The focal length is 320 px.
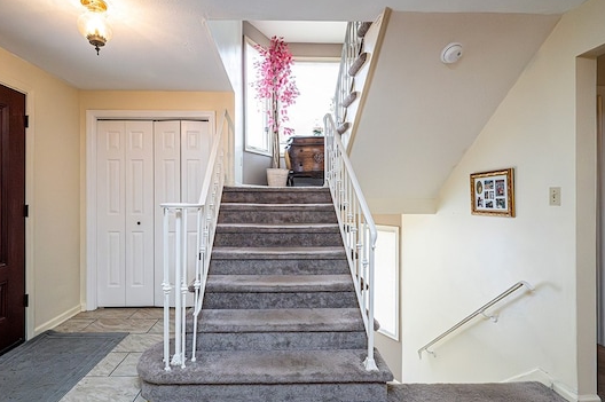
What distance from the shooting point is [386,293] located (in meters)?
4.75

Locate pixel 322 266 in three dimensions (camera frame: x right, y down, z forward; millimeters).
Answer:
(148, 511, 2548)

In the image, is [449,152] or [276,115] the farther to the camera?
[276,115]

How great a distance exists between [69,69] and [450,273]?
400 centimetres

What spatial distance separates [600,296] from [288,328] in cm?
263

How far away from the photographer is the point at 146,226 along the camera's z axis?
10.7 feet

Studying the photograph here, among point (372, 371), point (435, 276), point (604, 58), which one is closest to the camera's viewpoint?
point (372, 371)

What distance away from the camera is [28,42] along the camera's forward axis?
6.95 ft

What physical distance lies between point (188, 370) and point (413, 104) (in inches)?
94.6

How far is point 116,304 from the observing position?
3231 millimetres

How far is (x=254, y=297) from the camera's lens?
2272 mm

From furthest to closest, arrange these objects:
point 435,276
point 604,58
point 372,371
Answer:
point 435,276 → point 604,58 → point 372,371

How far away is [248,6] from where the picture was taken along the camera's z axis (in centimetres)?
181

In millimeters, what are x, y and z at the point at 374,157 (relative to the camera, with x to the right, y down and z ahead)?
(658, -410, 3055)

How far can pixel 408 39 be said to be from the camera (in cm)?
213

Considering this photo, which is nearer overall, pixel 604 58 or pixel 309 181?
pixel 604 58

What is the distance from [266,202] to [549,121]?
227 centimetres

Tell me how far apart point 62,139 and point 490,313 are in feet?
13.4

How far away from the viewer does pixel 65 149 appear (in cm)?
293

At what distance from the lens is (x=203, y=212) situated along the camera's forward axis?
80.7 inches

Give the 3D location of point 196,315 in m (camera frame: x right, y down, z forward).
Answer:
(-0.68, 0.73, 2.01)

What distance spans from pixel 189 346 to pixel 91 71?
8.07 feet

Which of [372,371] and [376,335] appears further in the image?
[376,335]
